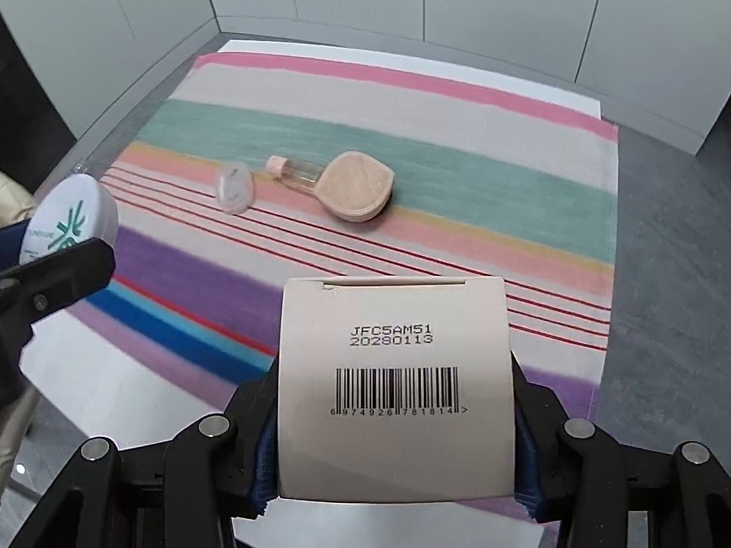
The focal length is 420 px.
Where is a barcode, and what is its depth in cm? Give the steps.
Location: (417, 388)
Edges: (335, 391), (458, 390)
Size in pixels = sqrt((458 - 335)**2 + (391 - 390)**2) = 123 px
Real size ~ 2.6 cm
Distance from the camera = focal length * real size / size in pixels = 420 * 2.6 / 123 = 8.9 cm
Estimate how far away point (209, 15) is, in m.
1.388
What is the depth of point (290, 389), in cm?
8.3
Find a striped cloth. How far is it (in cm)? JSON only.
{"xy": [507, 182], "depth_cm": 38.7}
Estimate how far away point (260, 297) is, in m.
0.332
